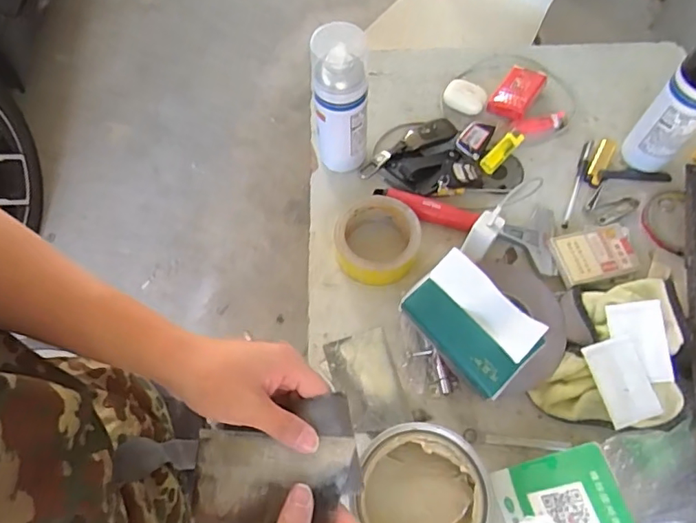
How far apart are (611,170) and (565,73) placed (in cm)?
17.6

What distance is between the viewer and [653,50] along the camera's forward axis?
0.80 meters

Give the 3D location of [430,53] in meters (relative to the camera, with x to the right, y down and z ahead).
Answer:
(0.128, -0.320, 0.807)

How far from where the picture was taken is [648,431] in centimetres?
53.0

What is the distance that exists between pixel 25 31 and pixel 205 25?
2.046 ft

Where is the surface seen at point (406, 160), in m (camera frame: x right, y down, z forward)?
(0.078, -0.136, 0.706)

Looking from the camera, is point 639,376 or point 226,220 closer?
point 639,376

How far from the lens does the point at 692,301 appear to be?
1.923 feet

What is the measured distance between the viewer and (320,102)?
0.61m

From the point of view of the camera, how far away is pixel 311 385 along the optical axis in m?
0.41

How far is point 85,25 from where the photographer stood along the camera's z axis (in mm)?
1781

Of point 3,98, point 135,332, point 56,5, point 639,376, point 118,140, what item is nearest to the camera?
point 135,332

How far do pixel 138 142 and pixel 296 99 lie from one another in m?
0.51

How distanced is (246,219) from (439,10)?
2.480 feet

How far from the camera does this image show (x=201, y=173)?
1551mm

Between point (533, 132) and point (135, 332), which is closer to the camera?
point (135, 332)

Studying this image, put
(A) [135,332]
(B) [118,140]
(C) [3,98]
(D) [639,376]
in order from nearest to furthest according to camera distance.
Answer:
(A) [135,332] → (D) [639,376] → (C) [3,98] → (B) [118,140]

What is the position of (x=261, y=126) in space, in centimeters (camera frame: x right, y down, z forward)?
(-27.5, -43.1, 167.2)

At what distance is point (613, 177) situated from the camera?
2.327 ft

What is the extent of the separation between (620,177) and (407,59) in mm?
353

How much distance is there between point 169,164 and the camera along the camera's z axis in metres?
1.59

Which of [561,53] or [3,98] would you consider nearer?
[561,53]

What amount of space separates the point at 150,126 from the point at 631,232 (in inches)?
56.33
